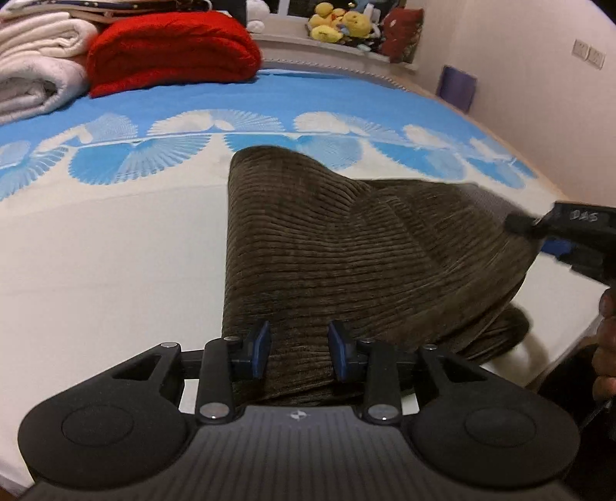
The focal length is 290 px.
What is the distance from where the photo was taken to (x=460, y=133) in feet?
2.632

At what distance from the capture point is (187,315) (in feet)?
0.768

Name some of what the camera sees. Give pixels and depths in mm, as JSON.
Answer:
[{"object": "red blanket", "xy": [169, 50], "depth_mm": 606}, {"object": "bed sheet", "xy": [115, 251], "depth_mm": 264}]

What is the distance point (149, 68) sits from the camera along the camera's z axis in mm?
638

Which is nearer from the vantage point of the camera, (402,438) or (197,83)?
(402,438)

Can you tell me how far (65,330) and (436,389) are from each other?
28.5 cm

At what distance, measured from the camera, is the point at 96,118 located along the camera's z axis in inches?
19.90

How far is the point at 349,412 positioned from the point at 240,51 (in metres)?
0.926

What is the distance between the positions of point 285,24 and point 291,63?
69.4 centimetres

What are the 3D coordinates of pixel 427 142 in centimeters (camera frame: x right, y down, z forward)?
(32.9, -30.1, 64.9)

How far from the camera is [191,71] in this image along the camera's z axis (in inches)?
27.51

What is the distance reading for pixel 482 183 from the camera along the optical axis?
0.551 m

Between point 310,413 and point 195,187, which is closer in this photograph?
point 310,413

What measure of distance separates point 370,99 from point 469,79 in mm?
765

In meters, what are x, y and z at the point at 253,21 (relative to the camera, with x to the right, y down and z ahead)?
(-0.232, -1.160, 1.024)

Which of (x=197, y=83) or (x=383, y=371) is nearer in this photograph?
(x=383, y=371)

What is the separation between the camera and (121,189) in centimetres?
33.6

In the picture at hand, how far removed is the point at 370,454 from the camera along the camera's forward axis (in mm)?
46
